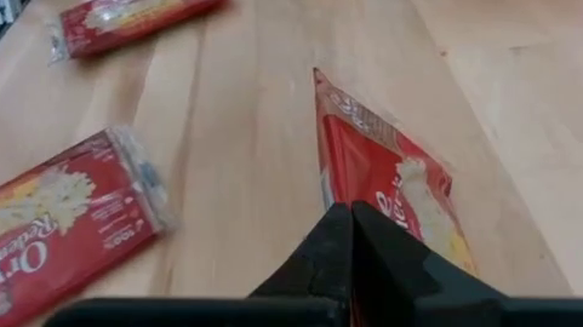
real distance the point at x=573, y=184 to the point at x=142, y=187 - 23.7 cm
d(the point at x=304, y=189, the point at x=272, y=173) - 2.4 cm
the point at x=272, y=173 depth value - 23.5 cm
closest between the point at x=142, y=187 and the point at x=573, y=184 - The point at x=573, y=184
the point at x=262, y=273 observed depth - 19.7 cm
